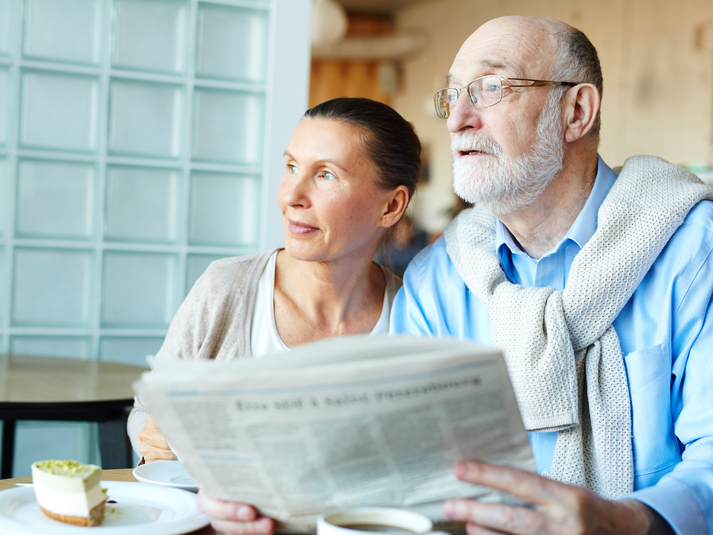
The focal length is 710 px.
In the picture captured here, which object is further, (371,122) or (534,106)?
(371,122)

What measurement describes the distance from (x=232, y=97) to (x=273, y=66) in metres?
0.20

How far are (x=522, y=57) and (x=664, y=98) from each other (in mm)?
5330

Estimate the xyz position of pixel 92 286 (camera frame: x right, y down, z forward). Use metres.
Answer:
(-0.94, 0.07, 2.55)

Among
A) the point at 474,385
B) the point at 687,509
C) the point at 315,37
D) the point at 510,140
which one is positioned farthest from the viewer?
the point at 315,37

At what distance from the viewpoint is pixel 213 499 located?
766mm

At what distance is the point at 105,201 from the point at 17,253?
34 cm

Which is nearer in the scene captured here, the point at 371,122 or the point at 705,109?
the point at 371,122

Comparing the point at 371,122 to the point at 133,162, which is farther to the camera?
the point at 133,162

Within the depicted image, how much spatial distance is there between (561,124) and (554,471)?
637 mm

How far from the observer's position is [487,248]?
1.39 metres

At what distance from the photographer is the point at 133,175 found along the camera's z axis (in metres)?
2.59

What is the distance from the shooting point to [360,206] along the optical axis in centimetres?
158

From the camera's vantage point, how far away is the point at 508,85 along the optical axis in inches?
51.7

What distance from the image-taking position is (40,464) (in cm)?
84

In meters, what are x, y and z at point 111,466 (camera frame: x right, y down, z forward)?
(-0.68, 0.55, 1.97)

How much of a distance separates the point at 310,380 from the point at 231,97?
226 centimetres

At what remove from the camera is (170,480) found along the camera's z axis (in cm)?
96

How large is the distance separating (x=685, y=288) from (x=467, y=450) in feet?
2.03

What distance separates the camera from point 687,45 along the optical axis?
5780 millimetres

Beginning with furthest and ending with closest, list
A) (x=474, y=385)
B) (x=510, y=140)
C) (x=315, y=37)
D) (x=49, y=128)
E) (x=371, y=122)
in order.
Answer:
(x=315, y=37) → (x=49, y=128) → (x=371, y=122) → (x=510, y=140) → (x=474, y=385)

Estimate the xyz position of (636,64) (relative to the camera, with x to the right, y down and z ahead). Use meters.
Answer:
(2.49, -1.81, 6.32)

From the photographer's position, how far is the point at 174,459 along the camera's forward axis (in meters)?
1.22
